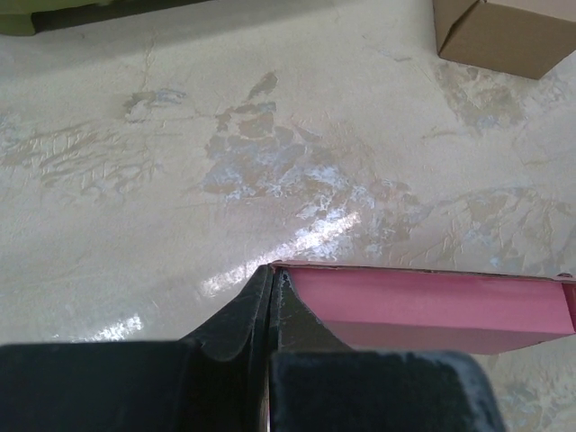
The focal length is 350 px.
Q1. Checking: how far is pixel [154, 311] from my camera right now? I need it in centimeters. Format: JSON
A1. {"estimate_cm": 21.3}

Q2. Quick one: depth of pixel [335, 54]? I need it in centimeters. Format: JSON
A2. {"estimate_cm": 30.3}

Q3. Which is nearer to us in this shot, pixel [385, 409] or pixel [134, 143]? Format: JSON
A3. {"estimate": "pixel [385, 409]"}

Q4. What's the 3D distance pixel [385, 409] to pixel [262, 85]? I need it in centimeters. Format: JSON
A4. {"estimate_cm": 28.0}

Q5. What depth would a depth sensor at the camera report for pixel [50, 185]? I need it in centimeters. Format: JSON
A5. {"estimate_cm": 22.5}

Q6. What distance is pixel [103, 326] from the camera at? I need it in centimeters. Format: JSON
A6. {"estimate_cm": 20.5}

